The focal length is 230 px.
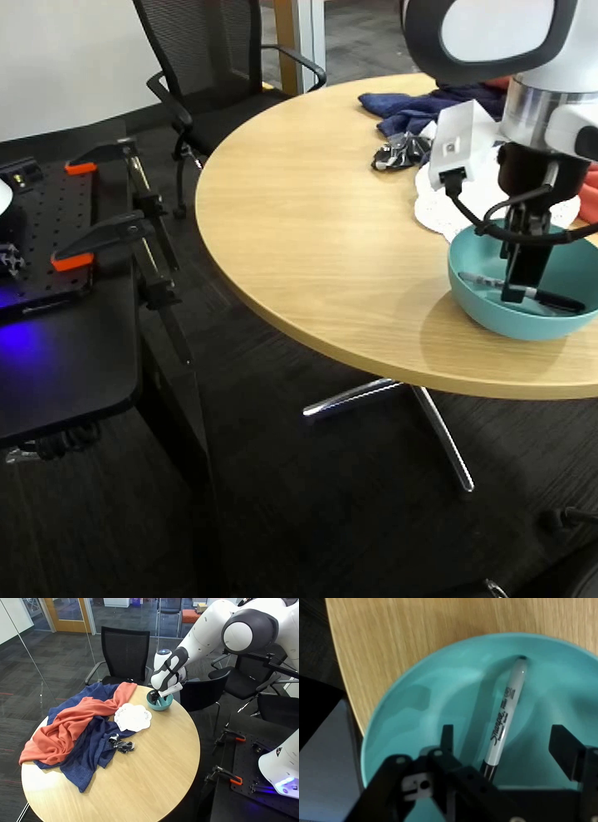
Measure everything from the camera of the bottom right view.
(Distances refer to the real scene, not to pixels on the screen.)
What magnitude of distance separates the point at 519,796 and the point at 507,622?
131 millimetres

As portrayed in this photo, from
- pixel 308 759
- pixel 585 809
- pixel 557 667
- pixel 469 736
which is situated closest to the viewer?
pixel 585 809

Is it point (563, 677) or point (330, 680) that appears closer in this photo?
point (563, 677)

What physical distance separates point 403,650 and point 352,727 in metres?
0.306

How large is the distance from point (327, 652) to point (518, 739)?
914 mm

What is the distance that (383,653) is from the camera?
182mm

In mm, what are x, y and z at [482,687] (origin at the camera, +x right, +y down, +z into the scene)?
(27, -18, 181)

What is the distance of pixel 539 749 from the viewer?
0.199 meters

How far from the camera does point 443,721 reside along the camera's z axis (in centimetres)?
18.8

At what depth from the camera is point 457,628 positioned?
17.4cm

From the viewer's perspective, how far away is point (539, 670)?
0.159 meters

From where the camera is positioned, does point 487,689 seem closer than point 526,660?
No

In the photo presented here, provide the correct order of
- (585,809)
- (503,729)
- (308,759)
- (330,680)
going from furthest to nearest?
(330,680)
(308,759)
(503,729)
(585,809)

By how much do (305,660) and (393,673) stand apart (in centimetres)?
90.4

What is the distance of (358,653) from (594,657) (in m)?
0.160

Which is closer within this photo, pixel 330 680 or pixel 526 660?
pixel 526 660

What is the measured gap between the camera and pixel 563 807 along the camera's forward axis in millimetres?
84

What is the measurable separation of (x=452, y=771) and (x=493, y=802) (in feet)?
0.083

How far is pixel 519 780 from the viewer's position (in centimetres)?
20.0

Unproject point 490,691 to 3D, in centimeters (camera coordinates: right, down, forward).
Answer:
(3.4, -1.5, 18.3)

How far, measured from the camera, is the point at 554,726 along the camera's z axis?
0.153 meters

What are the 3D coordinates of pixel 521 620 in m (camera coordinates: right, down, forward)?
(0.055, -0.068, 0.170)

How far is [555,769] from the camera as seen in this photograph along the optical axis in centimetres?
19.0
